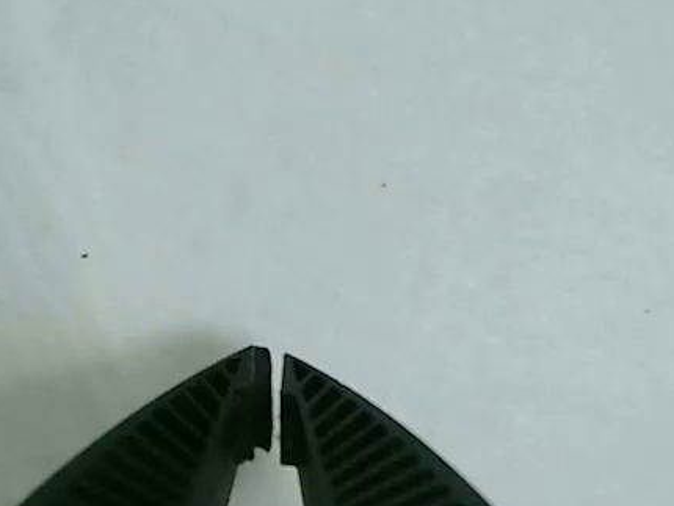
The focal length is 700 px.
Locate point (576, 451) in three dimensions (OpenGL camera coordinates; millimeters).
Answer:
(50, -42, -149)

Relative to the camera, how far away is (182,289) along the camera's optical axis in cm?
13.4

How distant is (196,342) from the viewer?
134 mm

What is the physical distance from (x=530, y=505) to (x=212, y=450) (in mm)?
77

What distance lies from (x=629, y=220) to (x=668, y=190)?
0.011m

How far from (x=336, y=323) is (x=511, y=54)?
0.066m

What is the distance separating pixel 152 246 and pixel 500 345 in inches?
2.87

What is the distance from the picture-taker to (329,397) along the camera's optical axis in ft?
0.375

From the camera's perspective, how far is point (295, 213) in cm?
13.9

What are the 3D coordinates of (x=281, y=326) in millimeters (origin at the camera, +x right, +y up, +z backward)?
(-11, -14, -138)

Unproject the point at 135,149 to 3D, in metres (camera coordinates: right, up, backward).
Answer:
(-0.038, 0.020, -0.133)

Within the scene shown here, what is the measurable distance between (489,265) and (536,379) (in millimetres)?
26

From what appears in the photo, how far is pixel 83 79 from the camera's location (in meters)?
0.131

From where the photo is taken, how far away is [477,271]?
14.6 cm

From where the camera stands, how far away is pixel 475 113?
0.482ft

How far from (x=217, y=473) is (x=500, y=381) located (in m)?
0.068

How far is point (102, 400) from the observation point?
0.130 metres

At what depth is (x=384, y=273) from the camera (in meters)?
0.142
